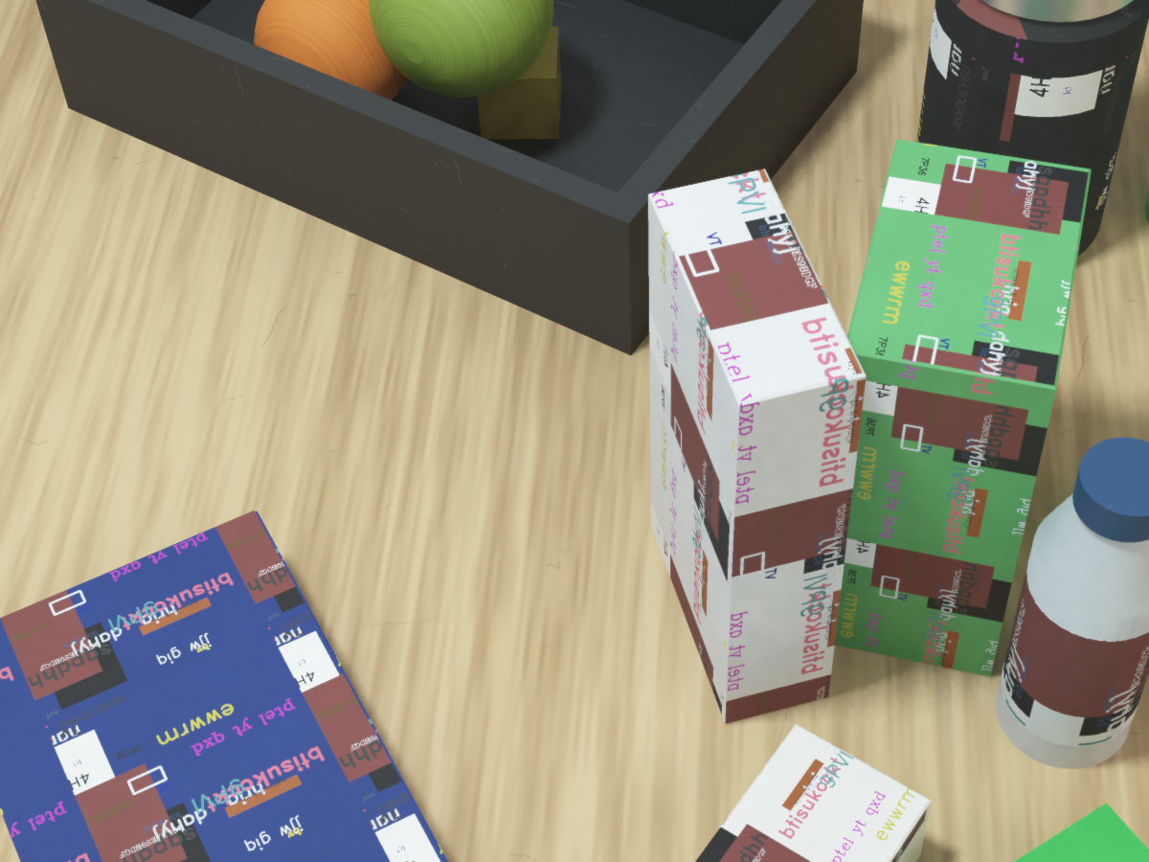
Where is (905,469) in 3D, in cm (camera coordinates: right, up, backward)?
(10.5, -1.2, -64.0)

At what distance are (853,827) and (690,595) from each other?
0.367ft

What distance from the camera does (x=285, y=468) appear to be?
30.96 inches

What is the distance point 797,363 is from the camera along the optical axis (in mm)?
581

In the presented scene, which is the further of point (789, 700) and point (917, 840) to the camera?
point (789, 700)

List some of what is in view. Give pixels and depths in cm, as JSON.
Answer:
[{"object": "bottle", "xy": [1083, 617], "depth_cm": 62.4}]

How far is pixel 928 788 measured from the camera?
68.8 centimetres

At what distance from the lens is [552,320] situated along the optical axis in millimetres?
830

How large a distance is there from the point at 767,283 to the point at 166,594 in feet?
0.814

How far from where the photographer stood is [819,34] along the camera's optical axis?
2.815 ft

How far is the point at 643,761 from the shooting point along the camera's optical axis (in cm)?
69.9

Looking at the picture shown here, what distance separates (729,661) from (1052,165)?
0.194 m

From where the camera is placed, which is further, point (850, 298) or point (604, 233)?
point (850, 298)

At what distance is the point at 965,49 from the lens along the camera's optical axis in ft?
2.490

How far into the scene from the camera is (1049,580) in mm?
627

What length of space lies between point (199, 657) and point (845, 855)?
227mm

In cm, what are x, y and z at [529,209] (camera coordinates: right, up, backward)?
(-1.8, 8.6, -78.7)

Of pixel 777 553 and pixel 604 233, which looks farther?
pixel 604 233
